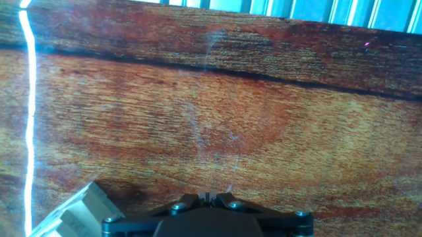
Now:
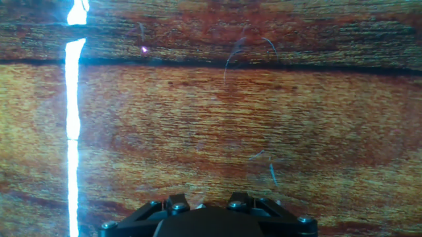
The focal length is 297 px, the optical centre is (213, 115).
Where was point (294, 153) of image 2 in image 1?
[174, 140]
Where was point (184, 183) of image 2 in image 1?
[76, 162]
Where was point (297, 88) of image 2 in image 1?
[176, 84]
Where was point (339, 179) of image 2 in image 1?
[211, 164]
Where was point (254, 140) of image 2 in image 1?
[139, 127]
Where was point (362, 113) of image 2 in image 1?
[230, 109]
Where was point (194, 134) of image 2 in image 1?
[85, 118]
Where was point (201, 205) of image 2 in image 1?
[92, 183]
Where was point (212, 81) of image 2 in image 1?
[101, 72]
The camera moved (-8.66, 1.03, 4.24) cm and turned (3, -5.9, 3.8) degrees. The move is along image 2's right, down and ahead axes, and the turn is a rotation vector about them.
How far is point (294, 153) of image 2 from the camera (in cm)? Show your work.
Same point in image 1: (174, 140)
Lens distortion: small
Corrected for the turn = (174, 140) rotated by (-3, 5.9, -3.8) degrees = (207, 157)
Shift in x = 207 − 294 = -87 px
Pixels from centre = 207 − 213 = -6 px
Depth = (focal length × move right − pixels from centre × move ahead) / shift = (297 × (-8.66) − (-6) × 4.24) / (-87) = (-2572.02 − (-25.44)) / (-87) = -2546.58 / (-87) = 29.3 cm
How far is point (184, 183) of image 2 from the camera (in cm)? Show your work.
Same point in image 1: (76, 162)
Lens distortion: small
Corrected for the turn = (76, 162) rotated by (-3, 5.9, -3.8) degrees = (114, 184)
Shift in x = 114 − 184 = -70 px
Pixels from centre = 114 − 213 = -99 px
Depth = (focal length × move right − pixels from centre × move ahead) / shift = (297 × (-8.66) − (-99) × 4.24) / (-70) = (-2572.02 − (-419.76)) / (-70) = -2152.26 / (-70) = 30.7 cm
